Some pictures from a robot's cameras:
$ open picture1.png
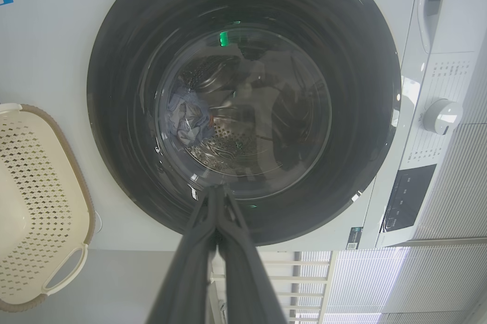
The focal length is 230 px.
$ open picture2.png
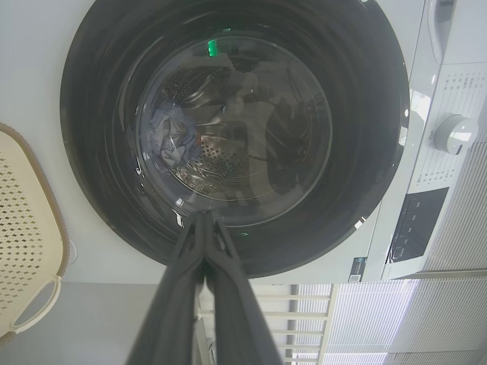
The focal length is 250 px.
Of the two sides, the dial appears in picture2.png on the right.
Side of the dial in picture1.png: right.
